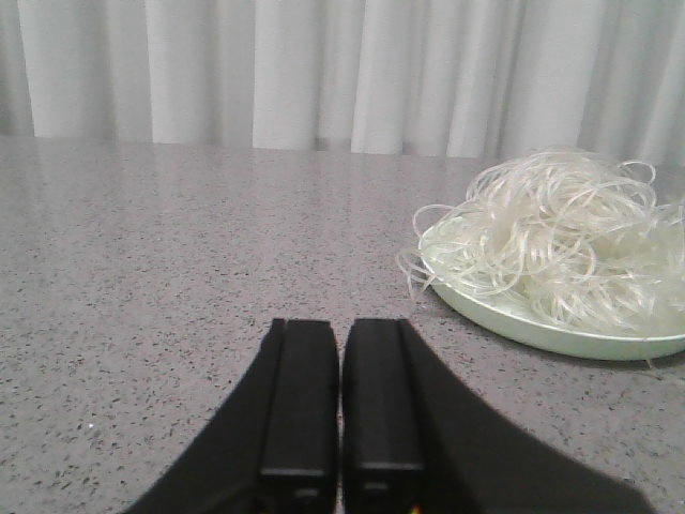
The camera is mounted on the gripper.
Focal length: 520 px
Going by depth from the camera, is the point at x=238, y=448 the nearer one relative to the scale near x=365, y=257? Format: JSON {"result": null}
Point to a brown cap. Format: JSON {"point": null}
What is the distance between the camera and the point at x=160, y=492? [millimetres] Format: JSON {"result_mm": 64}
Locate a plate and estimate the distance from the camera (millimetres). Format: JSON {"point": [556, 336], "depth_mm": 271}
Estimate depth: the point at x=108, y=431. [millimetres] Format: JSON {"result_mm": 215}
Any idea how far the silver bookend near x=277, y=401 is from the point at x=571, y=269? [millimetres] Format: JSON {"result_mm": null}
